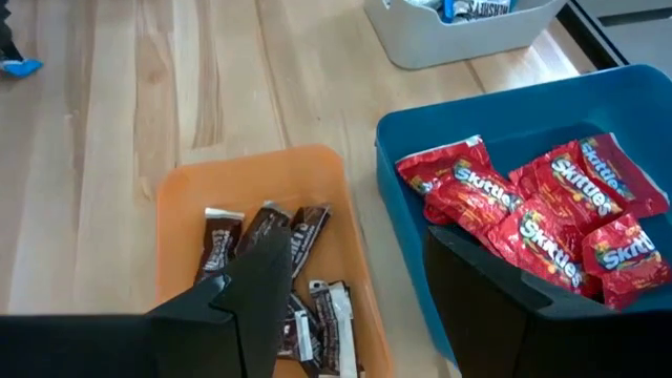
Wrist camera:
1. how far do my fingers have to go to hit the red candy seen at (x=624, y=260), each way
right 20.4 cm / down 8.4 cm / forward 12.1 cm
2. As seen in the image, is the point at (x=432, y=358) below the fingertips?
yes
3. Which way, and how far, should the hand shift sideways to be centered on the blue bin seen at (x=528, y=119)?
right 16.6 cm
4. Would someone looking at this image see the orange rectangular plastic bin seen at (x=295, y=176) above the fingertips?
yes
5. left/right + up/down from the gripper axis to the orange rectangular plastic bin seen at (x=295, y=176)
left 4.2 cm / down 3.2 cm
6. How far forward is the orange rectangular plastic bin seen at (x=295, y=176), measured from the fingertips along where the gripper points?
approximately 16.1 cm
